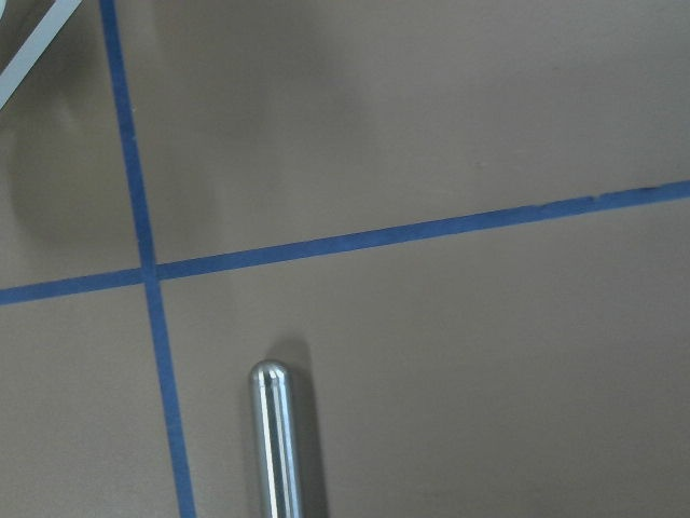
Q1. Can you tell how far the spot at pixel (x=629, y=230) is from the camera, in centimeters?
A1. 28.6 cm

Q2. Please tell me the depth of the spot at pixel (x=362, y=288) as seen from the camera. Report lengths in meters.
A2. 0.295 m

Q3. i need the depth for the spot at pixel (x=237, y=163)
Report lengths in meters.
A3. 0.300 m

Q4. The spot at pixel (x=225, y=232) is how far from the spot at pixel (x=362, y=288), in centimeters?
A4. 8.9 cm

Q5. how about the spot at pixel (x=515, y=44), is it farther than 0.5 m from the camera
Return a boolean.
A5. false

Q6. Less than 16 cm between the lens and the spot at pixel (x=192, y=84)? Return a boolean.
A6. false

